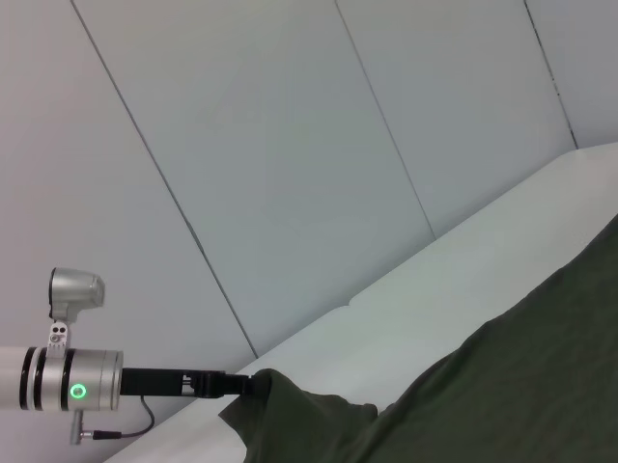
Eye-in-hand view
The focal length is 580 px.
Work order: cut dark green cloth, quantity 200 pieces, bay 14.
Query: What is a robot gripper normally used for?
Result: It is used to grasp and move objects.
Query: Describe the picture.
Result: A robot arm with a black gripper holds the edge of a dark green cloth on a white surface, in front of pale grey panels.
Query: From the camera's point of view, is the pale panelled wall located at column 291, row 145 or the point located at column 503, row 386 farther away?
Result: pale panelled wall
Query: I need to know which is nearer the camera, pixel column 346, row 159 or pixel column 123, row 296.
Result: pixel column 123, row 296
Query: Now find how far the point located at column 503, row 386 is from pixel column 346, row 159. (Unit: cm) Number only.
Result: 53.5
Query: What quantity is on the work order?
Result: 200 pieces
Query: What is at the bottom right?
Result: Dark green fabric
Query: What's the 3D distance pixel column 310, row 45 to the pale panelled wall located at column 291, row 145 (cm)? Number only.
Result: 16.3
